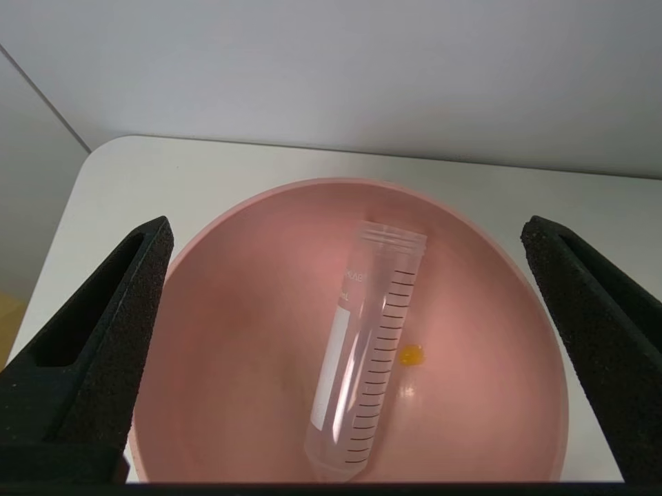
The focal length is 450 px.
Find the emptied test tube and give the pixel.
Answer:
(366,352)

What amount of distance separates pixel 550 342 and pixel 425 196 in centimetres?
7.0

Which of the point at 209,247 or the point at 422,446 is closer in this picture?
the point at 209,247

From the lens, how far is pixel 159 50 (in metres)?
0.212

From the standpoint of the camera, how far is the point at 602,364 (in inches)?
3.48

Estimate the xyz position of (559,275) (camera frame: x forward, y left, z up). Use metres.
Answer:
(0.105, -0.053, -0.006)

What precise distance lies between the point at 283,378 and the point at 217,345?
0.039 meters

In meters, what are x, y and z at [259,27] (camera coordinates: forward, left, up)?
(0.196, 0.032, 0.098)

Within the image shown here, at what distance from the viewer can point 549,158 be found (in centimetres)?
26.4

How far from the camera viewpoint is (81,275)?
245 millimetres

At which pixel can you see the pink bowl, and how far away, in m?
(207, 386), 0.189 m

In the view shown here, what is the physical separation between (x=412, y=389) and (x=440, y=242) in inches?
2.95

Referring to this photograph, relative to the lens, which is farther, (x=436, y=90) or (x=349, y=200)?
(x=436, y=90)

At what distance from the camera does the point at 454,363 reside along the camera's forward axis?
0.675 feet

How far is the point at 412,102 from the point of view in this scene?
9.12 inches

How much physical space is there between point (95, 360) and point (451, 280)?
154 millimetres

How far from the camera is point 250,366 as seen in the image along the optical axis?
21.2 cm

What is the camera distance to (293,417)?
21.1 cm

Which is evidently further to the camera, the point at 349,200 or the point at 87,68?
the point at 87,68
